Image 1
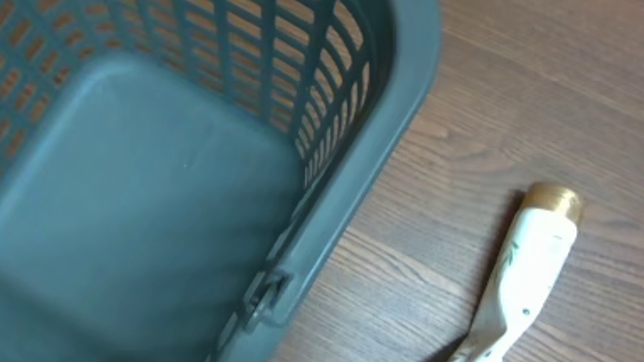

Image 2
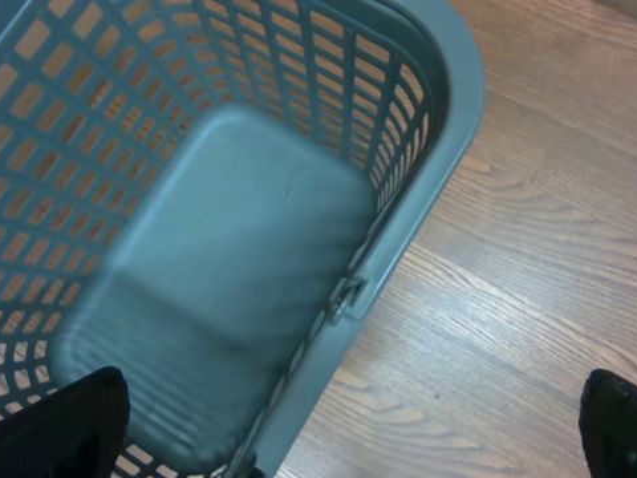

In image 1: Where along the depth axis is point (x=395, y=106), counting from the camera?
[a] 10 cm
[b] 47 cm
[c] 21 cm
c
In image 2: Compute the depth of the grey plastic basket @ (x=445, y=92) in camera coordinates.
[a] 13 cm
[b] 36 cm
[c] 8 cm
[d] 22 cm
d
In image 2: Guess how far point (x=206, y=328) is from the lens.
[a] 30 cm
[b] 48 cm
b
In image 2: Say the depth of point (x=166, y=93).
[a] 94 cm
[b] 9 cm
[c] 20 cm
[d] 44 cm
d
